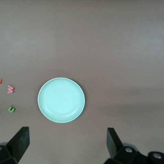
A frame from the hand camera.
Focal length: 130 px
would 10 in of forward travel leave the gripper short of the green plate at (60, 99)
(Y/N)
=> Y.
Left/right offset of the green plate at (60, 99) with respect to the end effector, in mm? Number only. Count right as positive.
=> -60
